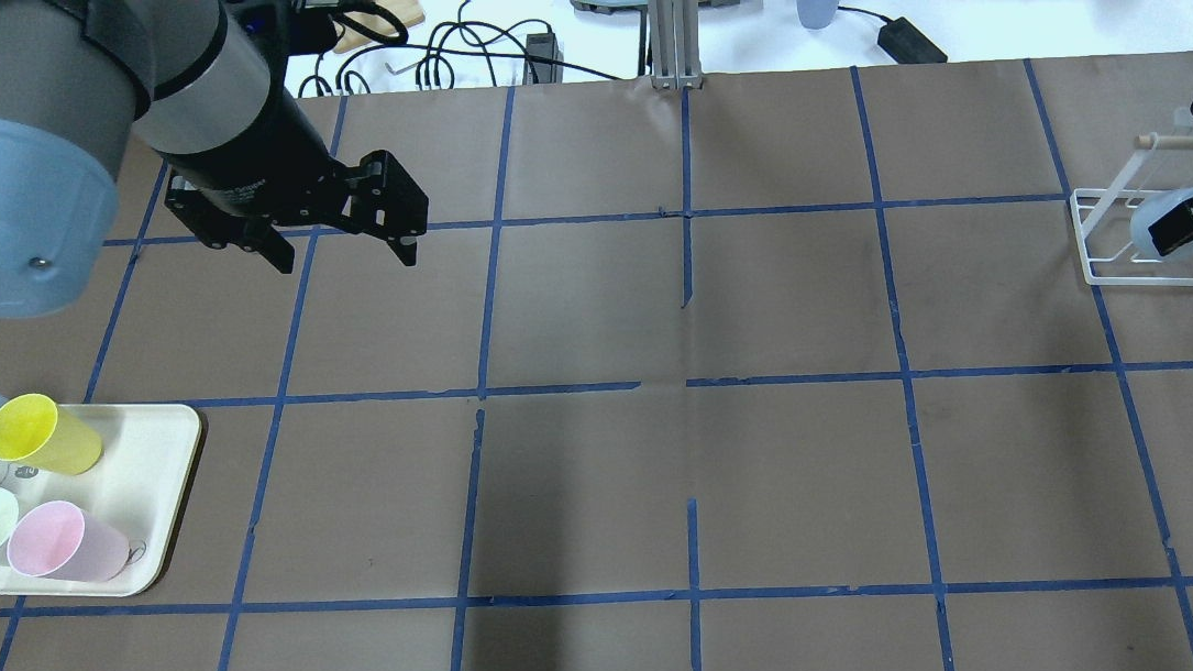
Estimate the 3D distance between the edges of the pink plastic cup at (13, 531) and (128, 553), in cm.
10.2
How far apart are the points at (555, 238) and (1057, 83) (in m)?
0.707
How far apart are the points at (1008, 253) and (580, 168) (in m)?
0.557
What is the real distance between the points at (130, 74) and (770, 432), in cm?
66.3
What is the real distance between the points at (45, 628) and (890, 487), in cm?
90.1
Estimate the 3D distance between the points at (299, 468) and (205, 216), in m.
0.441
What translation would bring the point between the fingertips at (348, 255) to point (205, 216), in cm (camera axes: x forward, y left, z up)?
-7.1, 6.1, 1.2
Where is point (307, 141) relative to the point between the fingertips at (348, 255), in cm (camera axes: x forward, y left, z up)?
-12.8, -3.1, 4.2
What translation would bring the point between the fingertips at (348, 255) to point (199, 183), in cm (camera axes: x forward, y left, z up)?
-15.0, 1.7, 1.2
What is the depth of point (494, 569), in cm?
80.5
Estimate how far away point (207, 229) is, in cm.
50.0
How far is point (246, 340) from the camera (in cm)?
94.5
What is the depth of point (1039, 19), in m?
1.196
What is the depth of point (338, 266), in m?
0.984
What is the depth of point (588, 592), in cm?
79.3
